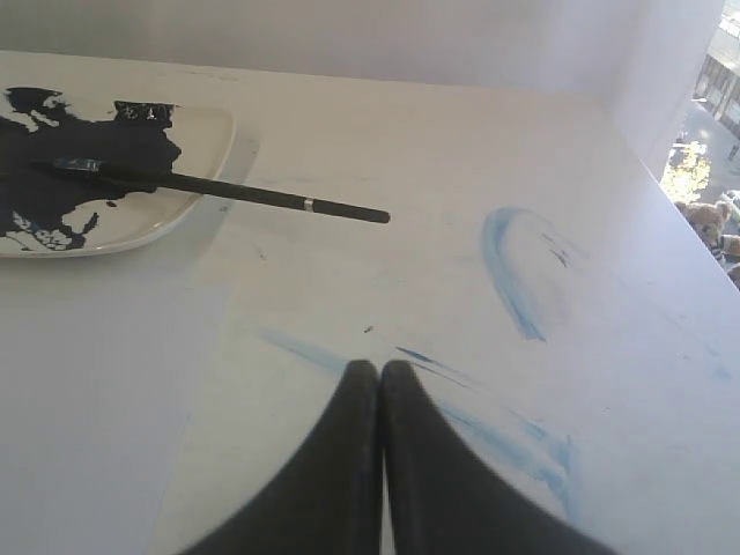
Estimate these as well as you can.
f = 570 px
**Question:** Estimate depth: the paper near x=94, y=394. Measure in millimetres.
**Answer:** Approx. 299 millimetres

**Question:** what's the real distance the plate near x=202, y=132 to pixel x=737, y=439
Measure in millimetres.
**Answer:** Approx. 462 millimetres

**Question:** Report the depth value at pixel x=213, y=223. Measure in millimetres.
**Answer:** Approx. 432 millimetres

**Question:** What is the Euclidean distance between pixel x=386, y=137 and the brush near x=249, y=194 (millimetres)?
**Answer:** Approx. 219 millimetres

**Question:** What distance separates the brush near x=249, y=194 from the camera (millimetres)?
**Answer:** Approx. 405 millimetres

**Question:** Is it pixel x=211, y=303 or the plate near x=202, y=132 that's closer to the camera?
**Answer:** Pixel x=211, y=303

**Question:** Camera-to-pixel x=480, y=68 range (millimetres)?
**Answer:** Approx. 751 millimetres

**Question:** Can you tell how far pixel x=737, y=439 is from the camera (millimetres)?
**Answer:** Approx. 308 millimetres

